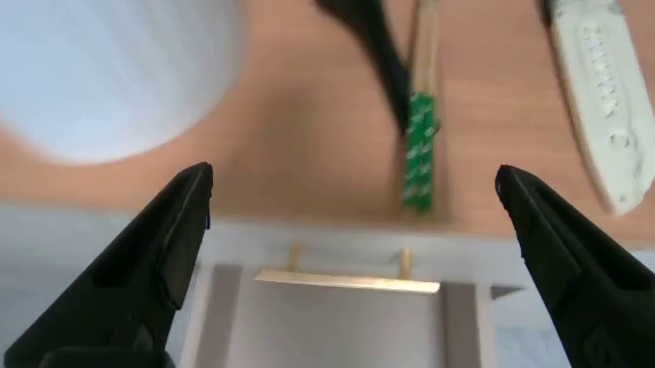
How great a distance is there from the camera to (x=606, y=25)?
281 millimetres

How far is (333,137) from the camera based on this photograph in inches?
9.86

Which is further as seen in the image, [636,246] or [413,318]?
[413,318]

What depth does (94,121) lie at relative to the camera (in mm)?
206

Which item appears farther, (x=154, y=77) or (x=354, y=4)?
(x=354, y=4)

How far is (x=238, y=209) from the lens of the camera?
0.23 m

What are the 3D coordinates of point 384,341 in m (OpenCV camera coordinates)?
(0.087, 0.242, 0.570)

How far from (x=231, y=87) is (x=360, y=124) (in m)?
0.09

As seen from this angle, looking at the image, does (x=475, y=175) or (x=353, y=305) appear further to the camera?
(x=353, y=305)

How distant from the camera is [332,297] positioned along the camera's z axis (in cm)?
60.0

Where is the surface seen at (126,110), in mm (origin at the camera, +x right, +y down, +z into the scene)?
(-109, -40, 202)

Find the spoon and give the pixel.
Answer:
(368, 40)

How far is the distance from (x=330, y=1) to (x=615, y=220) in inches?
9.89

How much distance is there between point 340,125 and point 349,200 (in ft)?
0.18

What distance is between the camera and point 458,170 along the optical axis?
0.24 meters

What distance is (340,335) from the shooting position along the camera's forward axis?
0.57 metres

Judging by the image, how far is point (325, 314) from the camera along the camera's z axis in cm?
58.9

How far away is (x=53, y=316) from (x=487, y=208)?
0.22 m
